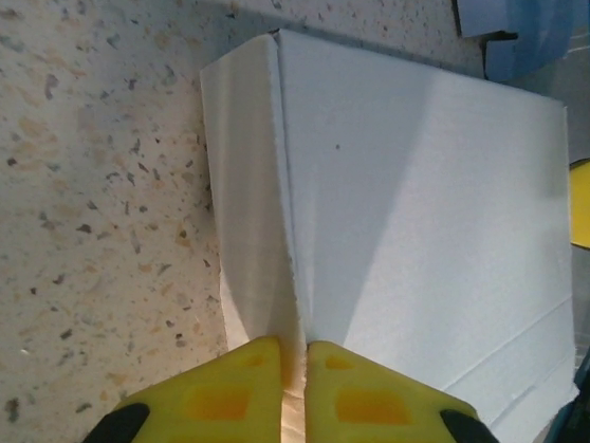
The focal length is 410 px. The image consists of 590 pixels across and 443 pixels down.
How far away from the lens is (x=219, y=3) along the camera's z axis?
11.0cm

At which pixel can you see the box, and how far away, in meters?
(415, 194), 0.120 meters

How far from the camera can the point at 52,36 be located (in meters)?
0.081

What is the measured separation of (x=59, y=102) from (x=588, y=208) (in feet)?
0.901

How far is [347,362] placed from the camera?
0.080 m

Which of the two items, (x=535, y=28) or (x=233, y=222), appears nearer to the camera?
(x=233, y=222)

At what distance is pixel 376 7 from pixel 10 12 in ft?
0.441

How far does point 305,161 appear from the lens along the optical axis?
0.297 feet

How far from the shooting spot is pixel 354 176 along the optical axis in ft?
0.333

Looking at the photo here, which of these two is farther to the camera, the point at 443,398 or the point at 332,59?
the point at 332,59

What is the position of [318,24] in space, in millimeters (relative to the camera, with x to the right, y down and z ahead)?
(8, -68, 140)

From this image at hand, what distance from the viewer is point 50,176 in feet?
0.263

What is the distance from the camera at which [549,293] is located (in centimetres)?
19.9

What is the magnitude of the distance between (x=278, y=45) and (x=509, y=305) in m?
0.140

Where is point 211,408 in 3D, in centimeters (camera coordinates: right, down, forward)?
(-1.5, 3.3, 7.2)

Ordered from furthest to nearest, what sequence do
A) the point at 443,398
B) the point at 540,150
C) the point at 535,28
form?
the point at 535,28, the point at 540,150, the point at 443,398

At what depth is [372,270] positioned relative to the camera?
4.19 inches
